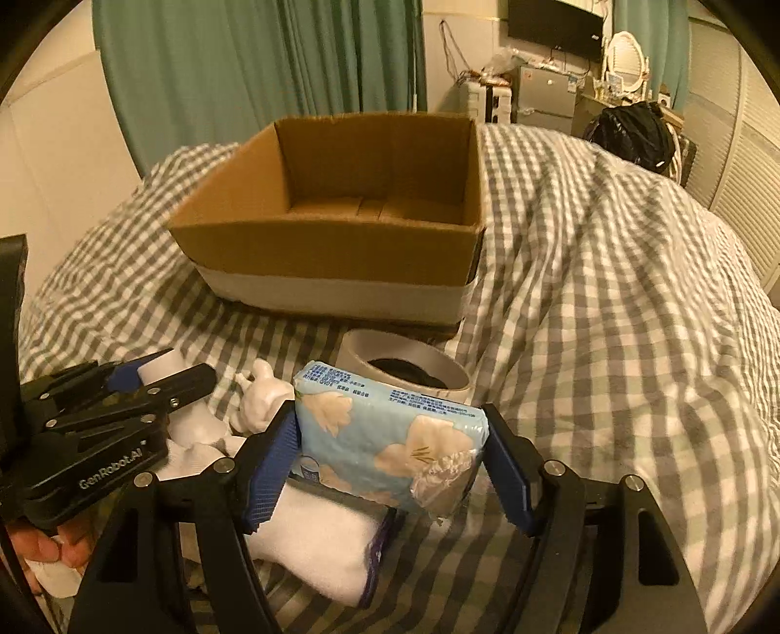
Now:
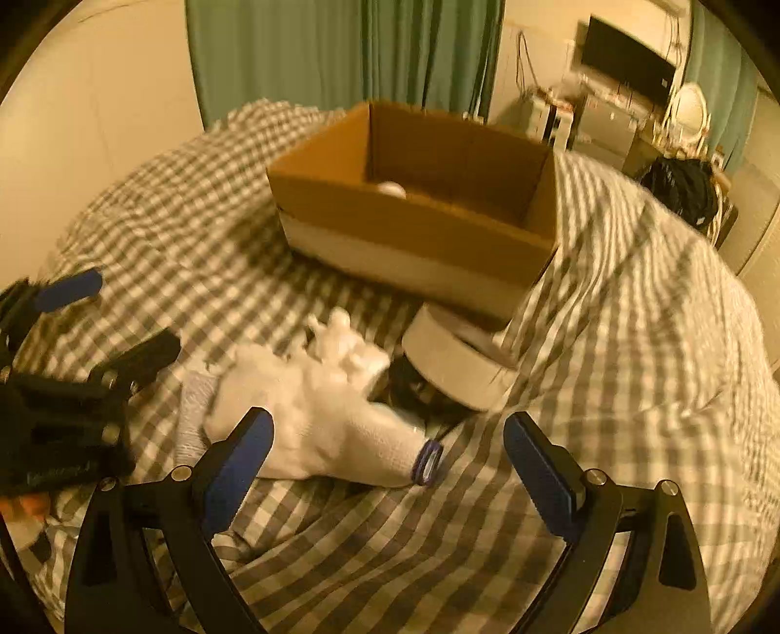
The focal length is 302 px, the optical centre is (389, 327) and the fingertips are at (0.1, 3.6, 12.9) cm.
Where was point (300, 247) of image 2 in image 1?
[224, 295]
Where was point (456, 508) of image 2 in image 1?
[411, 568]
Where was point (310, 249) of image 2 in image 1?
[233, 296]
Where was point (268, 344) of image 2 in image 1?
[209, 406]
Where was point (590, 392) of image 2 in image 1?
[558, 399]
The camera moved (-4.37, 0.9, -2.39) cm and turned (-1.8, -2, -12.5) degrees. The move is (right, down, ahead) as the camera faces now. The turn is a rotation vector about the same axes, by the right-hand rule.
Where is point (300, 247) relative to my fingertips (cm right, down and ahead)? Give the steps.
In image 1: (224, 295)
Lens distortion: too large to triangulate
Depth by eye ≈ 26.1 cm
Right of the camera ≈ -8.3 cm
Down from the camera ≈ -7.4 cm
Offset = (right, down, depth) - fingertips = (-8.3, -7.4, 26.1) - (0.1, 3.6, 12.9) = (-8.4, -11.0, 13.2) cm
If I closed now, would that point be between the fingertips? no
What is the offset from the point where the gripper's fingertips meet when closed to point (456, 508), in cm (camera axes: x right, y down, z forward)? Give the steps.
In image 1: (411, 568)
Lens distortion: too large to triangulate
Depth by eye ≈ 13.1 cm
Right of the camera ≈ 3.4 cm
Down from the camera ≈ 9.2 cm
Offset = (right, down, depth) - fingertips = (3.4, 9.2, 13.1) - (0.1, 3.6, 12.9) = (3.3, 5.6, 0.2) cm
If I closed now, would that point be between the fingertips? no
